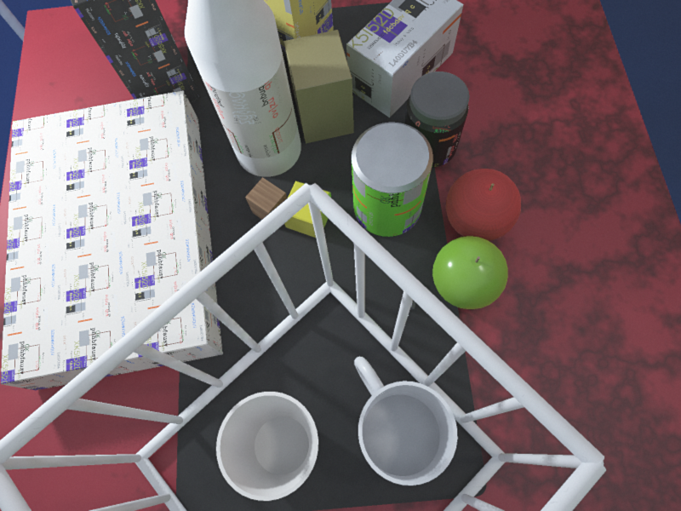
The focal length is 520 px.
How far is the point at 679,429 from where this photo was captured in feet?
1.59

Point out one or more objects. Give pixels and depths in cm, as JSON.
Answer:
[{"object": "can", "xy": [390, 177], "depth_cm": 46.4}, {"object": "mug", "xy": [405, 429], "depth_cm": 49.0}, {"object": "box", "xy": [401, 49], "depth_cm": 55.4}]

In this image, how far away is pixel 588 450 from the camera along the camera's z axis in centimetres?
27.5

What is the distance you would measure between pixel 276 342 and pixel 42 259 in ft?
0.80

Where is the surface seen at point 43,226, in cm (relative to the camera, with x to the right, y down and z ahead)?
(-29.8, -2.9, 52.4)

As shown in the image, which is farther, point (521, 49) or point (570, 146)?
point (521, 49)

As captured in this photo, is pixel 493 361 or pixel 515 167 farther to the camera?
pixel 515 167

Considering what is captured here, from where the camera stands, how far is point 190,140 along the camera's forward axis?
1.843 ft

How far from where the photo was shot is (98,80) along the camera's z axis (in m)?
0.66

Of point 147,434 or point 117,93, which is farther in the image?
point 117,93

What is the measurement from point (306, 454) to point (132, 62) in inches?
17.09

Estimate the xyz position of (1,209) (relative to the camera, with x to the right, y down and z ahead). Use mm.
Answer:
(-389, -52, 598)

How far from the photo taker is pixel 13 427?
0.51 m

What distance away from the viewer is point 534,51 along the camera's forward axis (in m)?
0.64

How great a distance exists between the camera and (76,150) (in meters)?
0.55

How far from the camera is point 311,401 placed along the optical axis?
0.51 meters

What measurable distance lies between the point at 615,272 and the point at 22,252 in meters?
0.60

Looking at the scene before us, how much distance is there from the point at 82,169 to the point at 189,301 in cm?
31.1
